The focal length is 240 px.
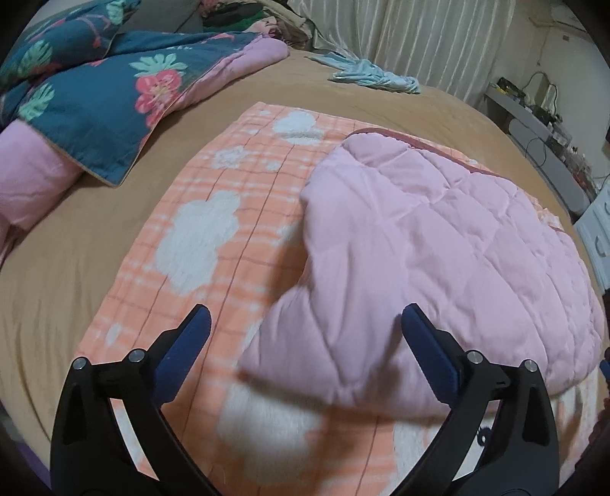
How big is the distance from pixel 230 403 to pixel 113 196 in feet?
1.127

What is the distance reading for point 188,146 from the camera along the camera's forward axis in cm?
36.5

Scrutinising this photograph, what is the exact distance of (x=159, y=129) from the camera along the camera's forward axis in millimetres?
397

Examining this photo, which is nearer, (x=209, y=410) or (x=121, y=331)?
(x=209, y=410)

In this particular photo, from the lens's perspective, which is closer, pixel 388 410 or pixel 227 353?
pixel 388 410

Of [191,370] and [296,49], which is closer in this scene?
[191,370]

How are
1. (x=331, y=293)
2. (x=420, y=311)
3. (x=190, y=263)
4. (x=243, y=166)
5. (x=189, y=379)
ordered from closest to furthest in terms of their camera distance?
(x=420, y=311) → (x=331, y=293) → (x=189, y=379) → (x=190, y=263) → (x=243, y=166)

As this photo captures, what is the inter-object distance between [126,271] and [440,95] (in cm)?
150.7

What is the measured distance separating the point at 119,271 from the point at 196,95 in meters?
0.454

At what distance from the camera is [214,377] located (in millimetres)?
159

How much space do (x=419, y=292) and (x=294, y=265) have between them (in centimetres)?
13.8

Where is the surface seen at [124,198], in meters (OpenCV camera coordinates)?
(-0.276, -0.068, 0.278)

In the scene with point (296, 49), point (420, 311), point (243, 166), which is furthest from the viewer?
point (296, 49)

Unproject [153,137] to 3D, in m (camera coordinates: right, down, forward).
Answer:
(-0.314, -0.220, 0.379)

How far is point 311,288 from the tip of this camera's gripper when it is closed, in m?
0.010

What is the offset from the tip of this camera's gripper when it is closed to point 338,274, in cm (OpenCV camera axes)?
(2.0, -1.6, 0.4)

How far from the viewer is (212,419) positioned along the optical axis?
0.447ft

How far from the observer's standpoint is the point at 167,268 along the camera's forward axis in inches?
8.69

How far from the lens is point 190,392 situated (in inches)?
5.77

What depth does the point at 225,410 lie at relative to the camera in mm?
143

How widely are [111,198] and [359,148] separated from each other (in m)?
0.370

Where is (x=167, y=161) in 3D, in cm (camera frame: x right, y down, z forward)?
(-23.5, -14.0, 33.5)

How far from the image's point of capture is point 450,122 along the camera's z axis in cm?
66.0

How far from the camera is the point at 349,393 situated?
11.2 cm

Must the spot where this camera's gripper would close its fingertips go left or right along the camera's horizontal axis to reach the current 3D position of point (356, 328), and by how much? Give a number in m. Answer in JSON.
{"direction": "right", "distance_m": 0.028}

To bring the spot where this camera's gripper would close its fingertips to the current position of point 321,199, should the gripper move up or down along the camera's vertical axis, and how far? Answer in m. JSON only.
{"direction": "up", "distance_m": 0.065}

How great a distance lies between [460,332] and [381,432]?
110mm
